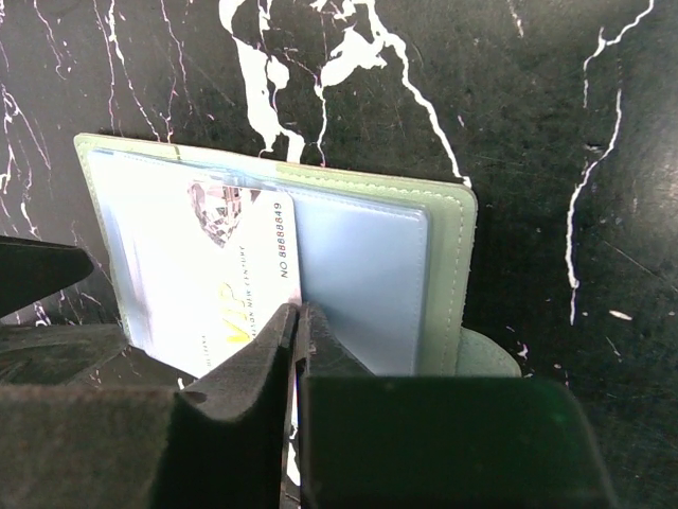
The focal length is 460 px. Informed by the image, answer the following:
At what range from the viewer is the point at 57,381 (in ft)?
0.532

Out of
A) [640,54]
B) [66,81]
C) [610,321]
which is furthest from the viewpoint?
[66,81]

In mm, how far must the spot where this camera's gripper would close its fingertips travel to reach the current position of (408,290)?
40

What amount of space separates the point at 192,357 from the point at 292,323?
9.3 centimetres

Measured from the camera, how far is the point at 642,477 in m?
0.122

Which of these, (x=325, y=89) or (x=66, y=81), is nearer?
(x=325, y=89)

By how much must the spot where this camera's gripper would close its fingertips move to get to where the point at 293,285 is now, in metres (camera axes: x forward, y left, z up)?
(0.001, 0.001, 0.009)

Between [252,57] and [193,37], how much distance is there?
23mm

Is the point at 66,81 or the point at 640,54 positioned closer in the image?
the point at 640,54

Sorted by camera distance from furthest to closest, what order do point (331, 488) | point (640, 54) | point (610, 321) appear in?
1. point (610, 321)
2. point (640, 54)
3. point (331, 488)

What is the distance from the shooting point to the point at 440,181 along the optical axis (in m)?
0.116

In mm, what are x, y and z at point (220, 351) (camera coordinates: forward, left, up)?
(184, 48, -39)

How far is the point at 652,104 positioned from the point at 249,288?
0.123 meters

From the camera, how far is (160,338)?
0.667 feet

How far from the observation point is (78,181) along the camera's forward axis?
200 millimetres

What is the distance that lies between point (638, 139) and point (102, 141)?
176 millimetres

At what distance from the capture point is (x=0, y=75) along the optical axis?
0.657 feet

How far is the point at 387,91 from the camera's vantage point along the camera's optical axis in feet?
0.380

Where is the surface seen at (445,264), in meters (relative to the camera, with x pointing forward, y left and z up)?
(0.122, -0.028, -0.003)

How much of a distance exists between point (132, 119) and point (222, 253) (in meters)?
0.062

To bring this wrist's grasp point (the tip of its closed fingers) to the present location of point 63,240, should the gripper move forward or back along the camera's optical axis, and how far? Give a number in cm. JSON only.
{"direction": "forward", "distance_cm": 8.1}

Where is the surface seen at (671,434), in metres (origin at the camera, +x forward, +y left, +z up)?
(0.114, -0.081, -0.044)

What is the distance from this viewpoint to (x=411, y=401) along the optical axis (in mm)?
33

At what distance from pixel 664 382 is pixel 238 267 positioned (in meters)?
0.125

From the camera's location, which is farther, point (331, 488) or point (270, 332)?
point (270, 332)

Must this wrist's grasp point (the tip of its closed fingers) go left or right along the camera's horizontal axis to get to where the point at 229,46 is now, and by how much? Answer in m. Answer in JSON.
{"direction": "left", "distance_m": 0.018}

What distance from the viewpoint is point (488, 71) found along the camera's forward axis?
0.103 m
